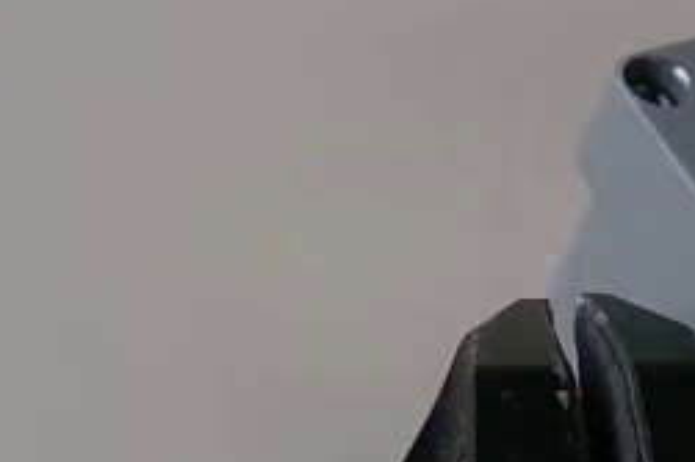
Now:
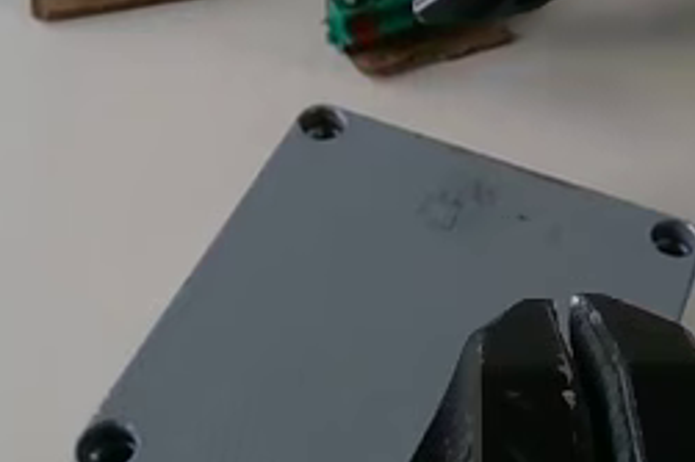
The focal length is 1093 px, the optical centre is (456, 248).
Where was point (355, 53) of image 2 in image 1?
out of view
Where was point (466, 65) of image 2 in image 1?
out of view
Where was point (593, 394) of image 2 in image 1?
on the gripper
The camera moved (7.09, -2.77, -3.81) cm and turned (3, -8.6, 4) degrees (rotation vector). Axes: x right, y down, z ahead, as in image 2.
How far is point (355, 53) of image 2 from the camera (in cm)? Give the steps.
Match in image 1: out of view, so can't triangulate
Depth by eye ≈ 27.2 cm
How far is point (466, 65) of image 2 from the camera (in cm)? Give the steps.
Match in image 1: out of view, so can't triangulate
Depth by eye ≈ 27.5 cm
